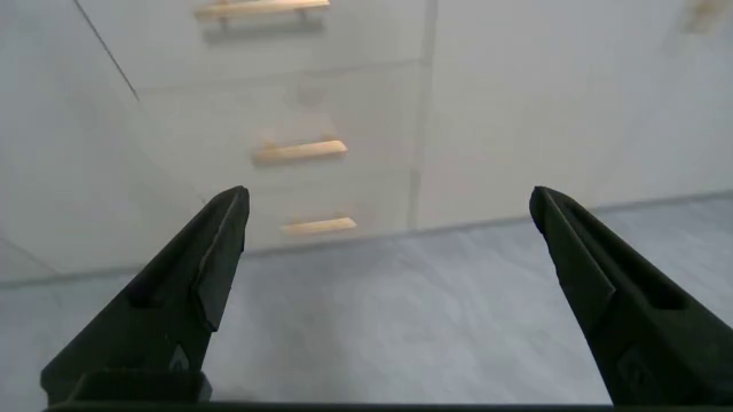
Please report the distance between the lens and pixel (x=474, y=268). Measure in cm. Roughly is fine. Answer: 90 cm.
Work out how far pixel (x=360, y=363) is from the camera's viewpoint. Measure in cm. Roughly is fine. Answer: 81 cm.
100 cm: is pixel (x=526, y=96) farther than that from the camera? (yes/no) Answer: No.
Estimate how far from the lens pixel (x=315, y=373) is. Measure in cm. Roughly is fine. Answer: 80 cm.
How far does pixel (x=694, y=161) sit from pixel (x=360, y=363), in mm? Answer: 867 mm.
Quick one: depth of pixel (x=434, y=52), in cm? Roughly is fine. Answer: 50 cm.
